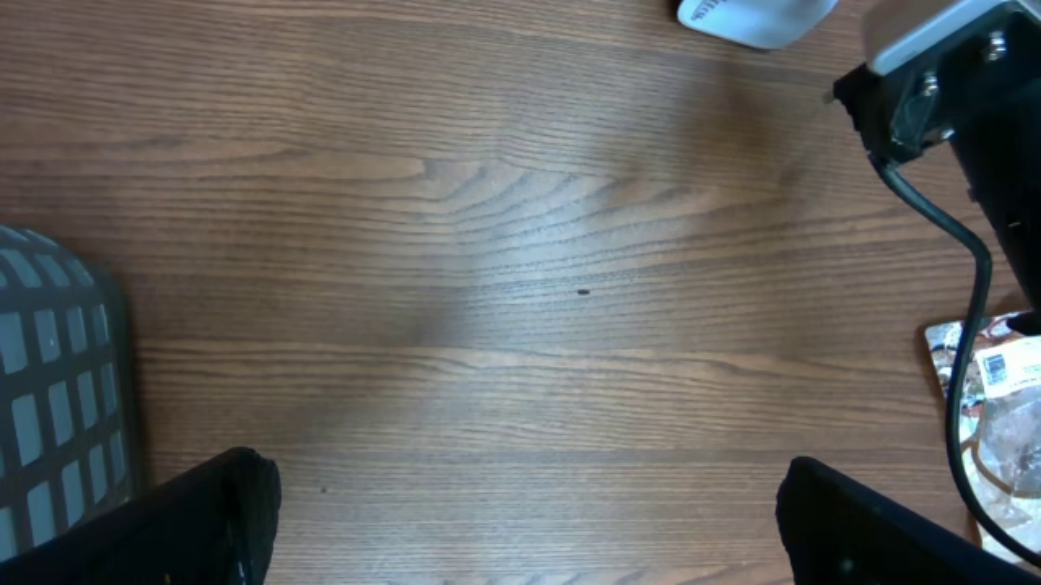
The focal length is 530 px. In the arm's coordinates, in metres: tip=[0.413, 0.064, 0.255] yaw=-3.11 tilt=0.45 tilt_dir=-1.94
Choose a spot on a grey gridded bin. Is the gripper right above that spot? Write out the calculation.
Grey gridded bin: at (70, 460)
Where the gripper would land: (448, 328)
Error right in the picture: about -0.170 m
Error up in the picture: about -0.047 m
Picture right, in the arm's axes = (cos(yaw), sin(yaw)) = (cos(-3.11), sin(-3.11)) = (-1.000, -0.032)
Picture up, in the arm's axes = (-sin(yaw), cos(yaw)) = (0.032, -1.000)
Move = error right * picture right + error up * picture up = -0.170 * (-1.000, -0.032) + (-0.047) * (0.032, -1.000) = (0.168, 0.052) m
Goal = tip + move = (0.413, 0.064) + (0.168, 0.052) = (0.581, 0.116) m
Length of the move = sqrt(0.168^2 + 0.052^2) = 0.176 m
Lined up (within 0.02 m)? 0.176 >= 0.02, so no
